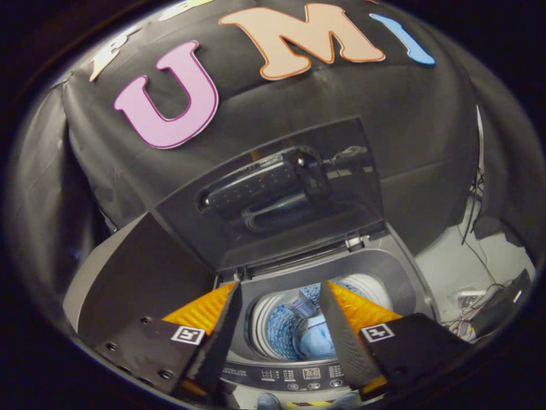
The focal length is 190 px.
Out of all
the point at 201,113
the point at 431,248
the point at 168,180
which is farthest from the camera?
the point at 431,248

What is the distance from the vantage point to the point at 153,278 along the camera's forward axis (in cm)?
23.5

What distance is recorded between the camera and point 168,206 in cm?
27.8

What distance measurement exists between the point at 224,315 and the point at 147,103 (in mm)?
534

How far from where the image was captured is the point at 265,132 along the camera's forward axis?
1.281ft

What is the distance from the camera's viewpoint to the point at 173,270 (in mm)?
287

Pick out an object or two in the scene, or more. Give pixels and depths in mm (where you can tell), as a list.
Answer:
- control panel (307, 374)
- lid (284, 194): 254 mm
- washing machine (404, 273): 197 mm

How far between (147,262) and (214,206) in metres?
0.160

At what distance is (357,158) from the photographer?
220mm

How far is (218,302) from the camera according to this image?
0.108m

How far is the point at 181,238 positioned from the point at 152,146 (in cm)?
31.0

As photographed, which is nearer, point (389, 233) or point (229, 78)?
point (389, 233)

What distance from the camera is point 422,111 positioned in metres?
0.315

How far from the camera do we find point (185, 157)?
0.430 metres

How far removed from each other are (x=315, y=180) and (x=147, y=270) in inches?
11.94

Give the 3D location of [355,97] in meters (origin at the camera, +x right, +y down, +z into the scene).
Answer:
(0.182, -0.284, 0.326)

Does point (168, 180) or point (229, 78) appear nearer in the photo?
point (229, 78)

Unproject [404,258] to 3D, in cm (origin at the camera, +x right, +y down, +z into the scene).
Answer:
(19.3, 8.9, 21.3)
